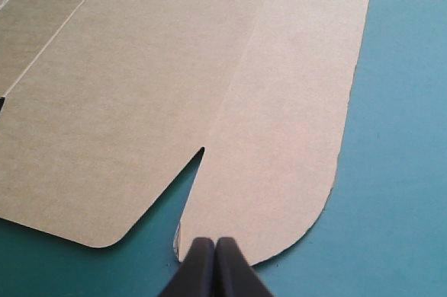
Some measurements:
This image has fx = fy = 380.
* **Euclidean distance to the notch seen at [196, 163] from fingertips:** 0.170 meters
